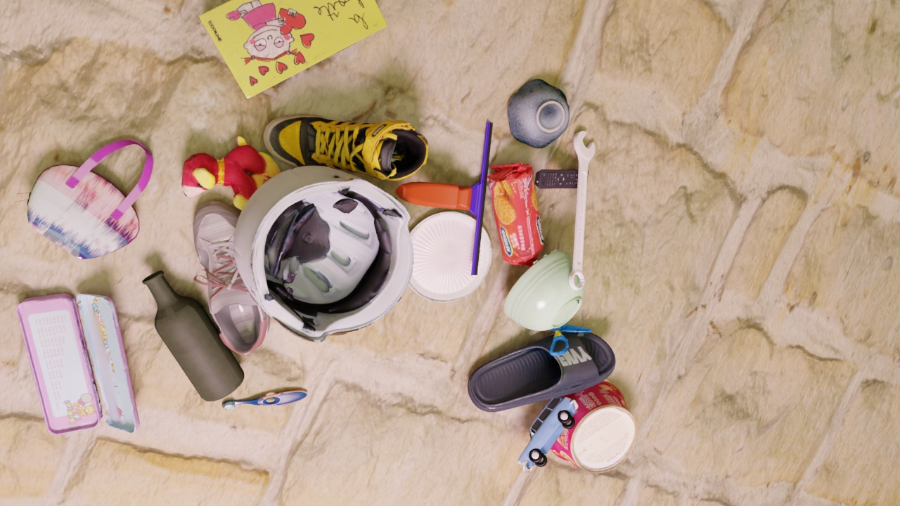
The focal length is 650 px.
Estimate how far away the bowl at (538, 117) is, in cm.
103.9
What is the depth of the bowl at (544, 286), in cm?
107.6
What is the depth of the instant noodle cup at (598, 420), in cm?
121.8
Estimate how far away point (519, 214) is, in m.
1.018
